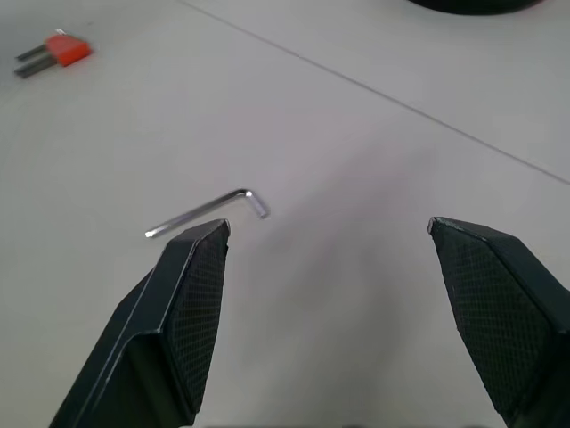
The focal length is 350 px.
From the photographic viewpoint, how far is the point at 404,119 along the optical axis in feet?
0.86

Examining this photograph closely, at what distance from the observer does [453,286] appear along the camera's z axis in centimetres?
8.8

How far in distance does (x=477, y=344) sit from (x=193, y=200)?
0.18 metres

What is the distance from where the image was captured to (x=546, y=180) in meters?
0.23

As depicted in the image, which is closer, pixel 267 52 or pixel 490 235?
pixel 490 235

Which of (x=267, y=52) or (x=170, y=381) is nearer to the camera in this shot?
(x=170, y=381)

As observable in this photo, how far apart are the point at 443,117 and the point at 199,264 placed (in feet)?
0.83

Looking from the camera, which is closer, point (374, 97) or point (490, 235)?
point (490, 235)

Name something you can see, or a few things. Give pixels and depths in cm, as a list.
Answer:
- hex key (203, 208): 21.4 cm

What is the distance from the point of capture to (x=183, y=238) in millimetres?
79

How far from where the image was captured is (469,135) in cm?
25.4

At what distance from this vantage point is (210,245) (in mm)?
82

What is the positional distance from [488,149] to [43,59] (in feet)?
1.26

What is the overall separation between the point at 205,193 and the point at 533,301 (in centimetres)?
18.8

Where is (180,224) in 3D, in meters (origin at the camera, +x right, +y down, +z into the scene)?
(-0.060, 0.006, 0.207)

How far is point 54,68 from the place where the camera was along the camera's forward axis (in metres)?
0.32

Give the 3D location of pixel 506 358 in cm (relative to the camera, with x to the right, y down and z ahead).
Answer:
(4.3, 2.8, 6.7)

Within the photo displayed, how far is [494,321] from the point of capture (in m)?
0.07
